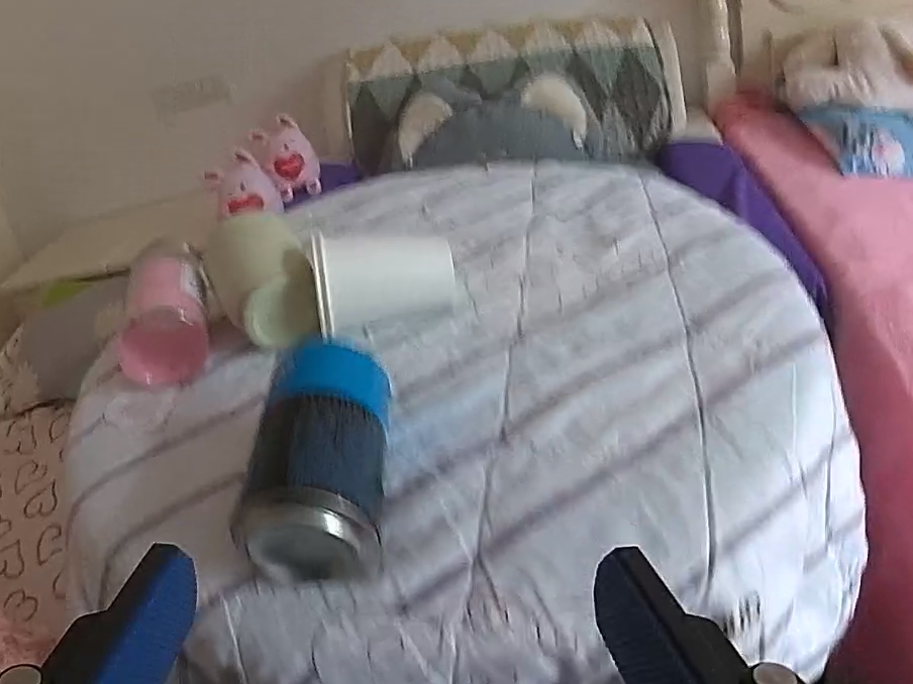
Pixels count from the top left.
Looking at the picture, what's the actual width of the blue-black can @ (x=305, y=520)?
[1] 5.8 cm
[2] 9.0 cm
[1]

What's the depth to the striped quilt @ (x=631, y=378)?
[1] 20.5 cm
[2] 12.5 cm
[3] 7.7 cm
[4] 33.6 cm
[4]

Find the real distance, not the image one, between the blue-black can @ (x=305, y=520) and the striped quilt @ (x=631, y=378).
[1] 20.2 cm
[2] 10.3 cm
[1]

